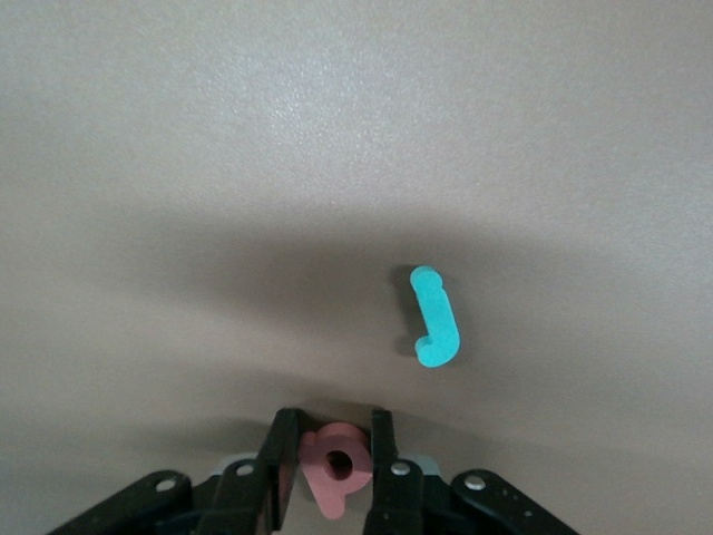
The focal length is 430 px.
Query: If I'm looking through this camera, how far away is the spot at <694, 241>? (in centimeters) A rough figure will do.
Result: I'd estimate 15 centimeters.
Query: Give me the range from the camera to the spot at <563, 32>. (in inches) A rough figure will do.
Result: Somewhere near 5 inches.
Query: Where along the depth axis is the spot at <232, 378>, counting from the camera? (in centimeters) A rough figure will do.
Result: It's about 15 centimeters away.
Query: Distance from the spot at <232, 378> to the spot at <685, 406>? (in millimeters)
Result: Roughly 166 millimeters in a straight line.
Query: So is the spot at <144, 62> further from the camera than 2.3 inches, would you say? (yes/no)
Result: Yes
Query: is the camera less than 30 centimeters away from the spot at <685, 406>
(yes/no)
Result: Yes
